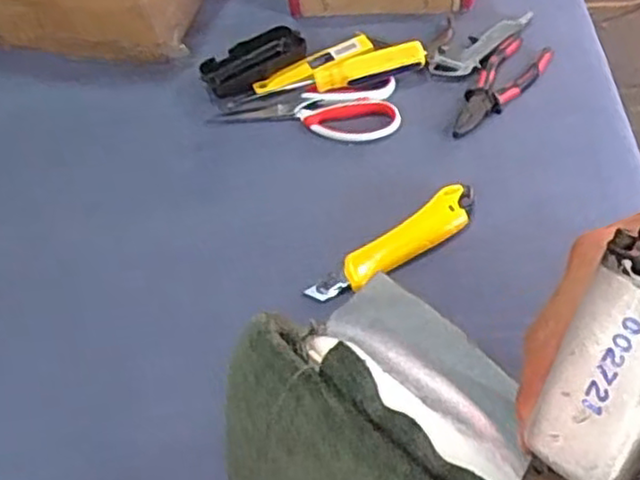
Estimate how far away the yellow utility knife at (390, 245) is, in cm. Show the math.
Opposite edges: (314, 300), (472, 190)
Real size across the line of sight ≈ 16.3 cm
Size in the image = √((472 - 314)² + (300 - 190)²) = 193 px
Focal length ≈ 690 px
Distance = focal length × real size / size in the image = 690 × 16.3 / 193 = 58.3 cm
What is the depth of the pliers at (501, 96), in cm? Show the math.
Opposite edges: (453, 124), (553, 55)
Real size across the line of sight ≈ 12.2 cm
Size in the image = √((553 - 453)² + (124 - 55)²) = 121 px
Distance = focal length × real size / size in the image = 690 × 12.2 / 121 = 69.6 cm
